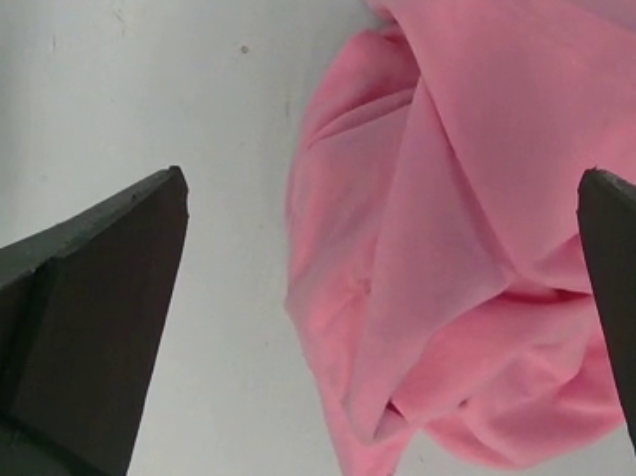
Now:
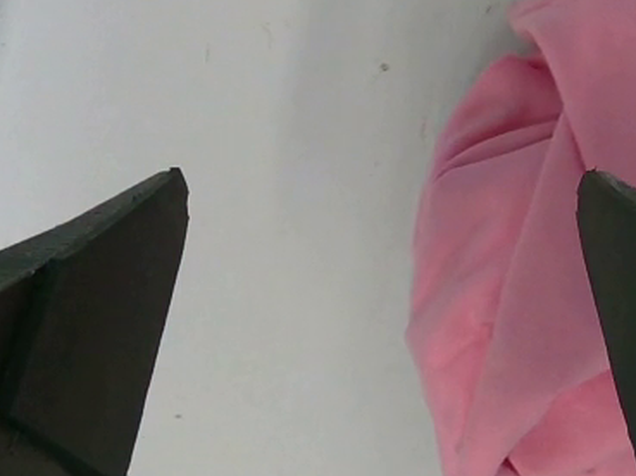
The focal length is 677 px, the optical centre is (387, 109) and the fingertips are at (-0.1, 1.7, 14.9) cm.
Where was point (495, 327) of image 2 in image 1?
[372, 281]
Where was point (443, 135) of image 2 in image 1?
[309, 110]
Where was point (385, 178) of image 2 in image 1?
[252, 158]
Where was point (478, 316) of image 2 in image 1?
[354, 274]
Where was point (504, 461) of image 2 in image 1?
[387, 403]
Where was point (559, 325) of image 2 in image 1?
[430, 270]
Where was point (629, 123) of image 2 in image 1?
[481, 84]
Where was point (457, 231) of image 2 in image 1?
[329, 199]
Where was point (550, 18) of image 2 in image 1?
out of view
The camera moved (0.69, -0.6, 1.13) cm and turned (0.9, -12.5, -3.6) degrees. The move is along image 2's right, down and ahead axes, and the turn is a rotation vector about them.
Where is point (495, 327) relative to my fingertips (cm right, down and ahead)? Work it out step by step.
Same point in image 1: (372, 281)
Lens distortion: small
Corrected for the turn = (372, 281) rotated by (-0.9, 12.5, 3.6) degrees = (510, 299)
Disparity in y = 299 − 327 = -28 px
Pixels from centre = 299 − 109 = 190 px
Depth = (focal length × move down − pixels from centre × move ahead) ÷ disparity = (677 × (-0.6) − 190 × 1.13) ÷ (-28) = (-406.2 − 214.7) ÷ (-28) = -620.9 ÷ (-28) = 22.2 cm
Right of the camera = (x − centre x) × depth ÷ focal length = (495 − 387) × 22.2 ÷ 677 = 3.5 cm
Down from the camera = (y − centre y) × depth ÷ focal length = (327 − 109) × 22.2 ÷ 677 = 7.1 cm
From the fingertips = (right, down, depth) − fingertips = (3.5, 7.1, 22.2) − (-0.1, 1.7, 14.9) = (3.6, 5.4, 7.3) cm
Would closing now pinch that exact spot? no
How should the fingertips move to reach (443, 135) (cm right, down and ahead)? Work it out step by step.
Same point in image 1: (309, 110)
Lens distortion: small
Corrected for the turn = (309, 110) rotated by (-0.9, 12.5, 3.6) degrees = (457, 120)
Disparity in y = 120 − 135 = -15 px
Pixels from centre = 120 − 109 = 11 px
Depth = (focal length × move down − pixels from centre × move ahead) ÷ disparity = (677 × (-0.6) − 11 × 1.13) ÷ (-15) = (-406.2 − 12.43) ÷ (-15) = -418.63 ÷ (-15) = 27.9 cm
Right of the camera = (x − centre x) × depth ÷ focal length = (443 − 387) × 27.9 ÷ 677 = 2.3 cm
Down from the camera = (y − centre y) × depth ÷ focal length = (135 − 109) × 27.9 ÷ 677 = 1.1 cm
From the fingertips = (right, down, depth) − fingertips = (2.3, 1.1, 27.9) − (-0.1, 1.7, 14.9) = (2.4, -0.6, 13.0) cm
Would closing now pinch that exact spot? no
